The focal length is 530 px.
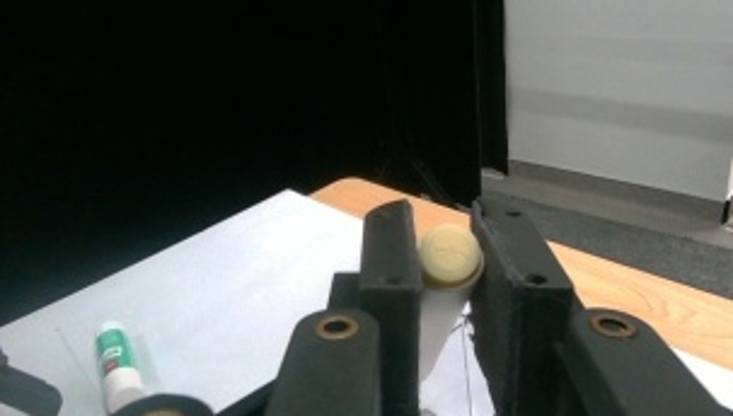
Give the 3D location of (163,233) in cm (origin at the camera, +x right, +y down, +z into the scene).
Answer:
(-43.5, 5.5, 115.4)

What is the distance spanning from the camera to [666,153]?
1.593 metres

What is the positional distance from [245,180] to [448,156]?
23.91 inches

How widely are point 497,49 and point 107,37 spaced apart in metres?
1.247

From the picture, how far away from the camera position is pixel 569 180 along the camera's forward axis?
1.884m

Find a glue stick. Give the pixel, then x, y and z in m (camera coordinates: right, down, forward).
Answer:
(117, 361), at (-0.189, 0.117, 0.408)

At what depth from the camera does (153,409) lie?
0.189 feet

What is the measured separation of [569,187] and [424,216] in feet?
4.776

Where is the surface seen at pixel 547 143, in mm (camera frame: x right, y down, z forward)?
(668, -236, 1900)

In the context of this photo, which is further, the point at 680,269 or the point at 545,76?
the point at 545,76

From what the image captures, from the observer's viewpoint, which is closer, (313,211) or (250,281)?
(250,281)

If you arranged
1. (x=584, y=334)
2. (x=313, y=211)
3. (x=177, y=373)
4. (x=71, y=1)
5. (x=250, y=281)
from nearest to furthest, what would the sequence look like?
(x=584, y=334)
(x=177, y=373)
(x=250, y=281)
(x=313, y=211)
(x=71, y=1)

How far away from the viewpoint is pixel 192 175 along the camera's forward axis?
3.838 ft

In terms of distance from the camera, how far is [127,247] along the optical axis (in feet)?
3.627

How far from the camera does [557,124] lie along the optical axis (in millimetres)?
1833

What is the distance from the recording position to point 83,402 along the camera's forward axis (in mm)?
408

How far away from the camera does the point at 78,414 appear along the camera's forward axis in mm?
399

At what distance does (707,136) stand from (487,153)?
2.505ft
